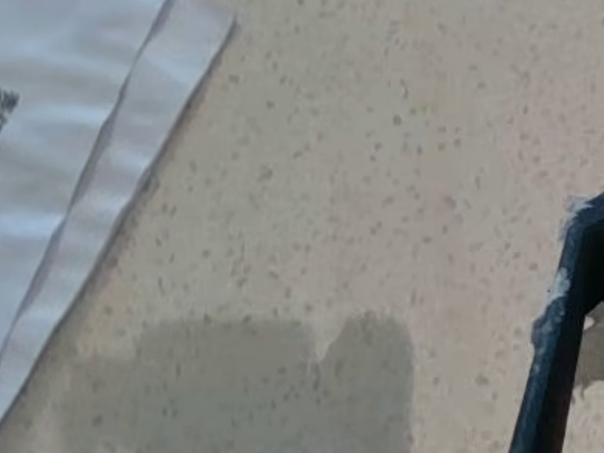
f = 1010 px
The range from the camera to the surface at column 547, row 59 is 14.9 in.
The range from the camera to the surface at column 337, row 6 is 16.0 in.
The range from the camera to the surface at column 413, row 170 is 14.6 in.
